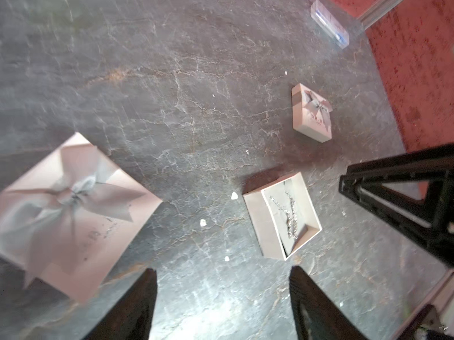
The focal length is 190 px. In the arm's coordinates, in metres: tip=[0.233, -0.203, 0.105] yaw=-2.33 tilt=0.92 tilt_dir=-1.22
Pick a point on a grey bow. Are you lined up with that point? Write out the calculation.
Grey bow: at (57, 214)
Where the gripper would land if it went straight down: (169, 258)
Offset right in the picture ~ -0.079 m
Offset up in the picture ~ 0.030 m
Picture right, in the arm's axes = (cos(yaw), sin(yaw)) = (cos(-2.33), sin(-2.33)) = (-0.688, -0.725)
Picture up, in the arm's axes = (-sin(yaw), cos(yaw)) = (0.725, -0.688)
Move = offset right * picture right + offset up * picture up = -0.079 * (-0.688, -0.725) + 0.030 * (0.725, -0.688) = (0.076, 0.037) m
Target = tip + move = (0.233, -0.203) + (0.076, 0.037) = (0.309, -0.166) m
Length of the move = sqrt(0.076**2 + 0.037**2) = 0.085 m
Lined up (within 0.02 m)? 0.085 >= 0.02, so no
